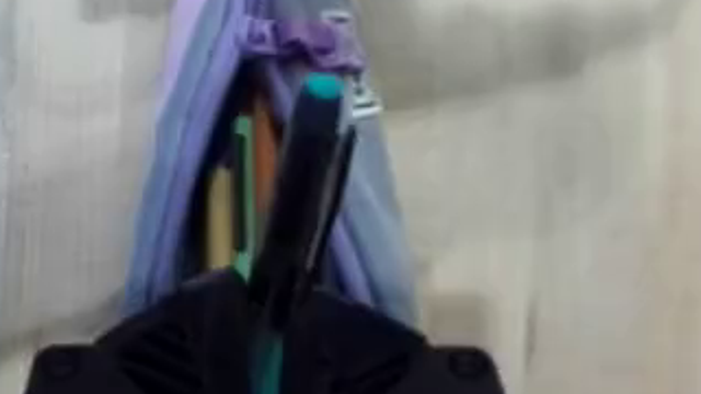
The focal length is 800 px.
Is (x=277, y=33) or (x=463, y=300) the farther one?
(x=463, y=300)

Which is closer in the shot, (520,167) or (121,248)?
(121,248)

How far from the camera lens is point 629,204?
36.7 cm

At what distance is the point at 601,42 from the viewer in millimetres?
371

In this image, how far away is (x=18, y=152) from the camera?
12.87 inches

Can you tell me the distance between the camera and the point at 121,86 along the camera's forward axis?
0.336m

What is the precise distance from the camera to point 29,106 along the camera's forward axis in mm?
329

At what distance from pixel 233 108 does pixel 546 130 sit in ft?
0.520

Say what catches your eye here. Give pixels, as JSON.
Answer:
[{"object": "slim dark pen", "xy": [301, 191]}]

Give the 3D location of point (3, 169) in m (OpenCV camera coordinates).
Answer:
(-0.146, -0.012, 0.325)

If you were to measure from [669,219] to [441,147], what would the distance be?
105 mm

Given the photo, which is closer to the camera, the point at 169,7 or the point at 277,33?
the point at 277,33

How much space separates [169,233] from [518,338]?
0.582 feet

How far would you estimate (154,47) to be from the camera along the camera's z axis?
0.339 metres

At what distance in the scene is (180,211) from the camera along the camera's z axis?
24.3 cm

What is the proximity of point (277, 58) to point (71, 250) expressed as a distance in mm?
137

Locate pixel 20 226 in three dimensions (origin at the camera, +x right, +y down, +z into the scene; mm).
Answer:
(-139, 12, 325)

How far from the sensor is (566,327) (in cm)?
35.9
